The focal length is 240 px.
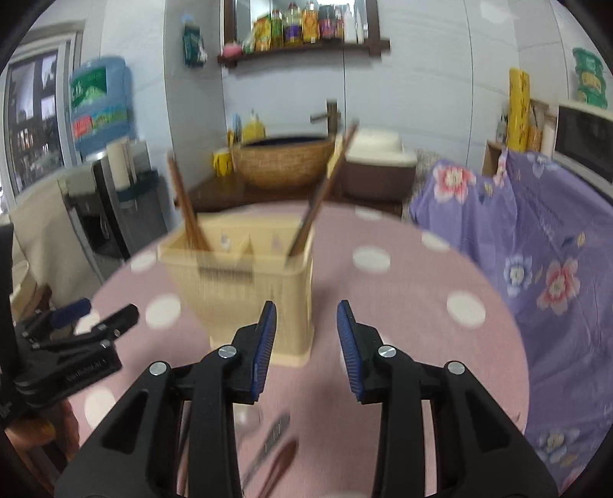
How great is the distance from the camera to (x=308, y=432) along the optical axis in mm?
187

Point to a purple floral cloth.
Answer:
(536, 245)

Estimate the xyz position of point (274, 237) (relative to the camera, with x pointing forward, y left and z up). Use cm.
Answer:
(23.9, 3.2, 1.0)

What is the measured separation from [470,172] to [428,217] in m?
0.195

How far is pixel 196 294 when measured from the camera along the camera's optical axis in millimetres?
212

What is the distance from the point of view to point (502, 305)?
0.959ft

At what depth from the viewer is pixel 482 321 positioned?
0.903 ft

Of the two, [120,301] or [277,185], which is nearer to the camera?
[120,301]

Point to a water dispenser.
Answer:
(104, 126)

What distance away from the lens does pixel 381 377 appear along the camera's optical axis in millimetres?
69

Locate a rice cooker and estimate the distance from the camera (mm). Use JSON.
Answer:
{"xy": [379, 161], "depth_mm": 539}

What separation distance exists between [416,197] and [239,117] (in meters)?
0.908

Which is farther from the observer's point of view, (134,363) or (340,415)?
(134,363)

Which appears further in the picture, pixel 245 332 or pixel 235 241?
pixel 235 241

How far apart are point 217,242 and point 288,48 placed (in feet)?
3.086

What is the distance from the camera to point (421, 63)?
0.690 meters

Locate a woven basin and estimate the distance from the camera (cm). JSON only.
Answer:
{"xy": [284, 161], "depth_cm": 66.6}

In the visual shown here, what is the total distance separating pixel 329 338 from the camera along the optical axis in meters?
0.291

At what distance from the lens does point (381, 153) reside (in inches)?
21.03

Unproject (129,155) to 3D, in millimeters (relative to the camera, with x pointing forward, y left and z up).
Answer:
(593, 606, 316)

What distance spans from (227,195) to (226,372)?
0.774 m
